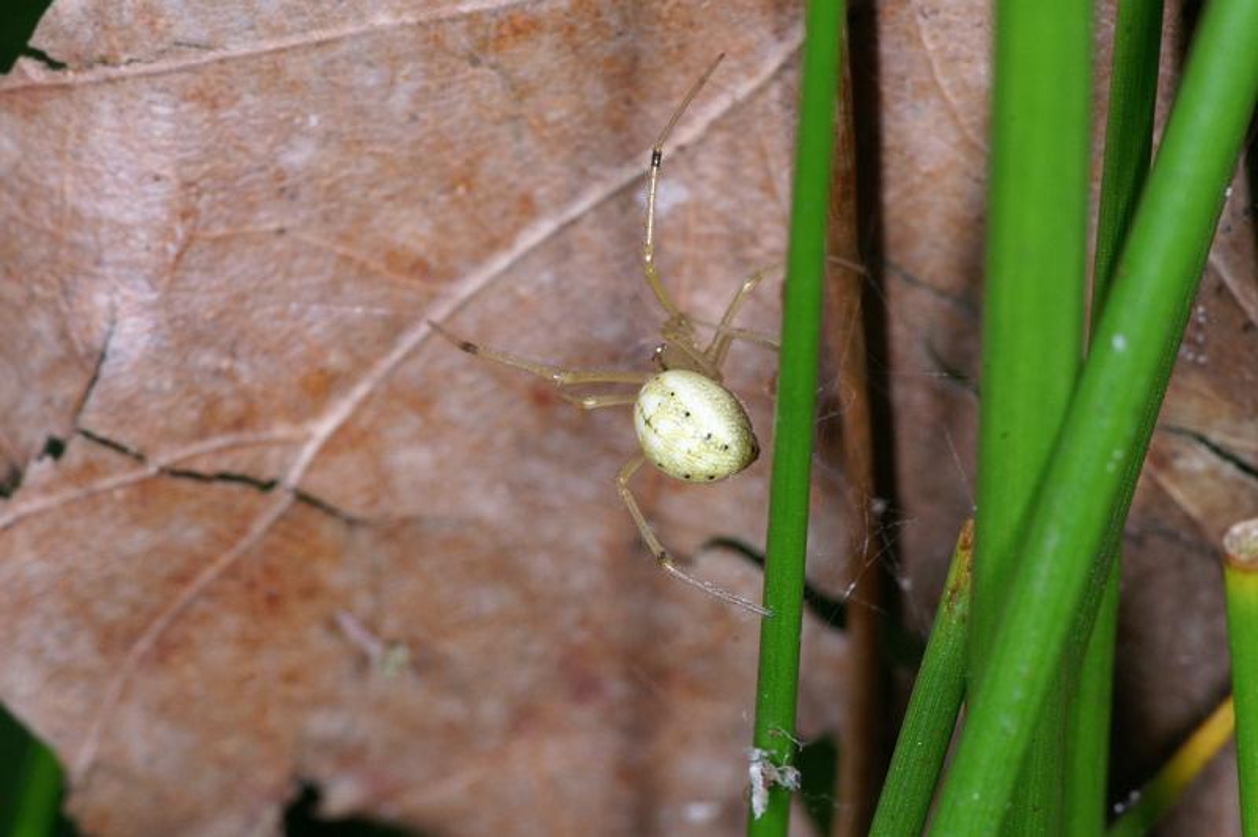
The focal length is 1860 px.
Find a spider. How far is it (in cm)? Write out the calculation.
Position in the image: (670, 394)
Edges: (698, 587), (703, 73)
Apparent size = sqrt((703 - 698)**2 + (587 - 73)**2) = 514 px
True size ~ 1.6 cm
Depth = focal length * true size / apparent size = 1860 * 1.6 / 514 = 5.8 cm
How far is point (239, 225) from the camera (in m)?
0.054
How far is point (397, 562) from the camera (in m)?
0.063
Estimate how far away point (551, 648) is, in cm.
6.6
